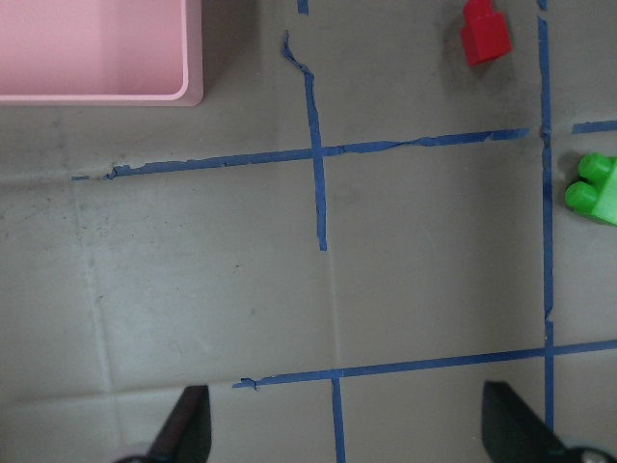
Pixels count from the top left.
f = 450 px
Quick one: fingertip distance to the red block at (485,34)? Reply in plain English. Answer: Close to 383 millimeters.
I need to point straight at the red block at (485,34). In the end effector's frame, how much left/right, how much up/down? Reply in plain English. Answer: Move 151 millimeters to the right and 218 millimeters up.
